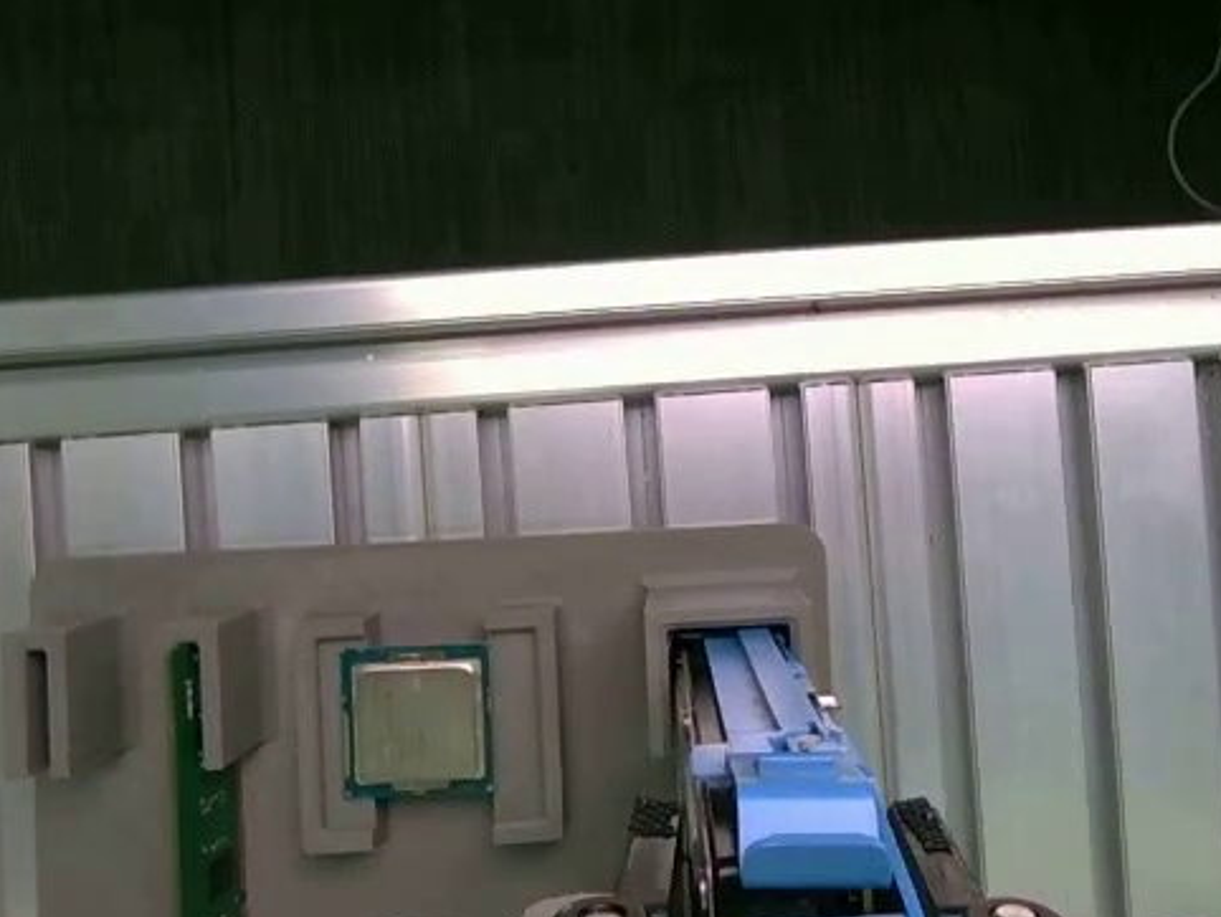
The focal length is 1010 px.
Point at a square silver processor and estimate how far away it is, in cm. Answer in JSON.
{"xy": [414, 720], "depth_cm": 24.6}
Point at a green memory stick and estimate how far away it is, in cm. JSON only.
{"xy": [188, 834], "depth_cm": 23.2}
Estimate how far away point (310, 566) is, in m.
0.26
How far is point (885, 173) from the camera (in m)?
1.10
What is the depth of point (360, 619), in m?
0.25
